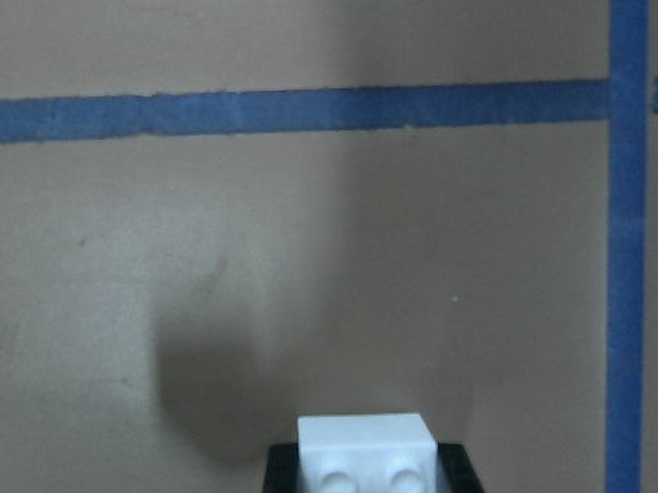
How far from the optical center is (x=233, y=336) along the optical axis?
16.7 cm

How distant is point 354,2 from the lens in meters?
0.16

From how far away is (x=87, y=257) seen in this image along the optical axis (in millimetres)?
162

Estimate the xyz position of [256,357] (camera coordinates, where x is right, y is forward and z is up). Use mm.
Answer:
(-19, 168, -30)

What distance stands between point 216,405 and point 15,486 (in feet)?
0.19

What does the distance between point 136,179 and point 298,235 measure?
0.04 m

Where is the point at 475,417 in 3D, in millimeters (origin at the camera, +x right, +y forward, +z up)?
(40, 174, -47)

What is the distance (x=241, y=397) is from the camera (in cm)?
16.9

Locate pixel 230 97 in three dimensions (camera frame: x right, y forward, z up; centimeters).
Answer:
(-2.5, 16.0, 3.8)

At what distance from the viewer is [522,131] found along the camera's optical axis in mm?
166

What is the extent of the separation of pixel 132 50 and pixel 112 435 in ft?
0.33

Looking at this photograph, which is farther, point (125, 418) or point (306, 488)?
point (125, 418)

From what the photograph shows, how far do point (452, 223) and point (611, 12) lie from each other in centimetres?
6.8

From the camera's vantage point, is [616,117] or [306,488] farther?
[616,117]

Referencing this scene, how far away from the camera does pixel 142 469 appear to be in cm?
16.9

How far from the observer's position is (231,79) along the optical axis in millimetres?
160

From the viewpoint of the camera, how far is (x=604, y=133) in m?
0.17

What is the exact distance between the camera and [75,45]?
0.513 ft

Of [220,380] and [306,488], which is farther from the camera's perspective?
[220,380]

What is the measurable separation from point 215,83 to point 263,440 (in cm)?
9.5
